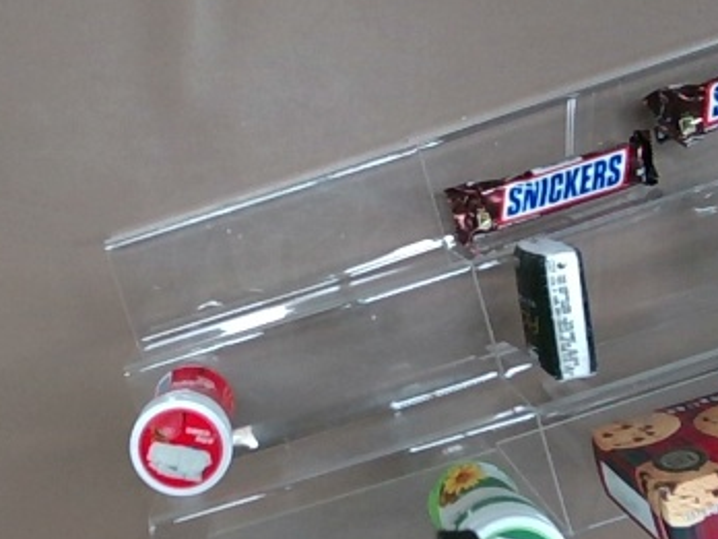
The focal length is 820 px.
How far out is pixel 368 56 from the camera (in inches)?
22.56

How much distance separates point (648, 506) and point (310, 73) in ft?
1.127

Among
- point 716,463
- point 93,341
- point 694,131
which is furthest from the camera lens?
point 93,341

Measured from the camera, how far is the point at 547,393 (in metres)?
0.560

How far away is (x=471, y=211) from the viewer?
0.522 metres

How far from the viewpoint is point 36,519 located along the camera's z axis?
23.15 inches

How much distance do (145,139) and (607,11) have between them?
331 millimetres

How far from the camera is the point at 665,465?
0.401 meters

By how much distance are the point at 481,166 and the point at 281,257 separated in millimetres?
154

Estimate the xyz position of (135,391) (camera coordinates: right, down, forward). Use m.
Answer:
(-0.162, 0.089, 0.580)

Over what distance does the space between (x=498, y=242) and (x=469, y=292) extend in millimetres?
52

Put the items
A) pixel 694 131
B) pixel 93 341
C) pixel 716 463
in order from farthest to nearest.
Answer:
pixel 93 341 → pixel 694 131 → pixel 716 463

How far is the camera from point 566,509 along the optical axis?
1.605 feet

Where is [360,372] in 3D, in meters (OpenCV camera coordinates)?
(0.000, 0.074, 0.594)

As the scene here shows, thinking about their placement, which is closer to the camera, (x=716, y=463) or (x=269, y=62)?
(x=716, y=463)

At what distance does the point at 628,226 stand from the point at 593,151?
0.256ft

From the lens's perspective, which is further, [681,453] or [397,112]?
[397,112]

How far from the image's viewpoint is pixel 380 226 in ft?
1.915

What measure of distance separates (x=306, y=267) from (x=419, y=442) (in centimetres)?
14.6

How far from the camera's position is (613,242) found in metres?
0.602

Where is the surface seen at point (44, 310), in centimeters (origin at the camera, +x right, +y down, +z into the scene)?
(-22.7, 3.0, 57.2)

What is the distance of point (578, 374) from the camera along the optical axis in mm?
467
